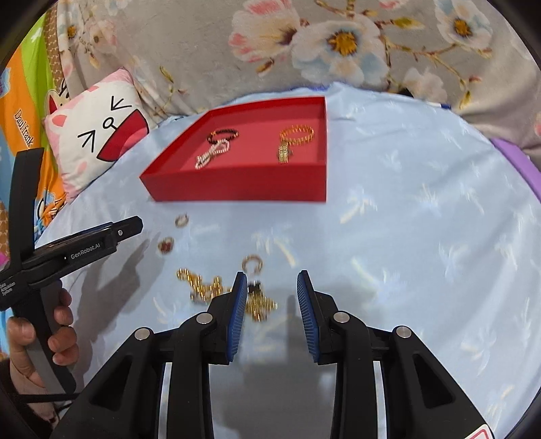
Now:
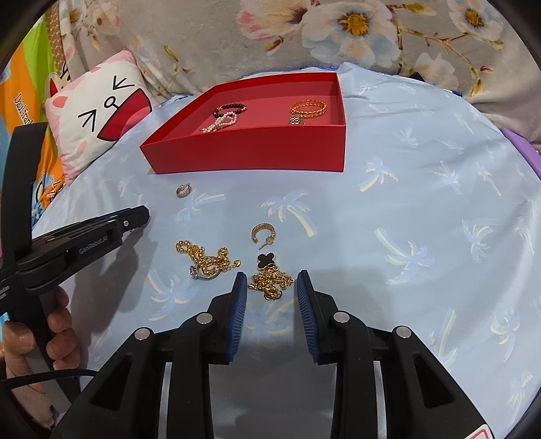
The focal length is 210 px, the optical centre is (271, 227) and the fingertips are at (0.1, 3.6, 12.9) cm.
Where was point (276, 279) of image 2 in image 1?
[263, 304]
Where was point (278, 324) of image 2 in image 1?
[265, 342]
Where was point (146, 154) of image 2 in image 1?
[145, 183]
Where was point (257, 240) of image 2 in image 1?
[246, 270]
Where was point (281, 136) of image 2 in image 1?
[269, 173]
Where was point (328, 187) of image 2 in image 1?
[310, 219]
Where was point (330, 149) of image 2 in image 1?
[313, 183]
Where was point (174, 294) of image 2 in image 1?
[177, 316]
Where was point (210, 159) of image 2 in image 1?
[205, 191]
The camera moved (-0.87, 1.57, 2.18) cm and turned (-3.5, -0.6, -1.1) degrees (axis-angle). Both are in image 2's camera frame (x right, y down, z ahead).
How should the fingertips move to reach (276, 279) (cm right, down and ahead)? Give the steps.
Same point in image 1: (263, 304)
Lens distortion: small
Corrected for the turn = (263, 304) rotated by (3.5, 0.6, 1.1) degrees = (264, 290)
Disparity in x = 264 - 276 = -12 px
Pixels from centre = 264 - 271 = -7 px
Depth = (focal length * move right - pixels from centre * move ahead) / disparity = (210 * (-0.87) - (-7) * 2.18) / (-12) = (-182.7 - (-15.26)) / (-12) = -167.44 / (-12) = 14.0 cm
Right of the camera = (x - centre x) * depth / focal length = (276 - 271) * 14.0 / 210 = 0.3 cm
Down from the camera = (y - centre y) * depth / focal length = (279 - 227) * 14.0 / 210 = 3.5 cm
Offset = (right, down, depth) - fingertips = (0.3, 3.5, 14.0) - (0.1, 3.6, 12.9) = (0.2, -0.1, 1.1) cm
If I closed now, would that point be between the fingertips? maybe
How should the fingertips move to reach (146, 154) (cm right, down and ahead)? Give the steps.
Same point in image 1: (145, 183)
Lens distortion: too large to triangulate
Estimated depth: about 22.1 cm
Right of the camera: about -16.0 cm
Down from the camera: about -9.2 cm
Offset = (right, down, depth) - fingertips = (-16.0, -9.2, 22.1) - (0.1, 3.6, 12.9) = (-16.1, -12.8, 9.2) cm
If I closed now, would that point be between the fingertips? no
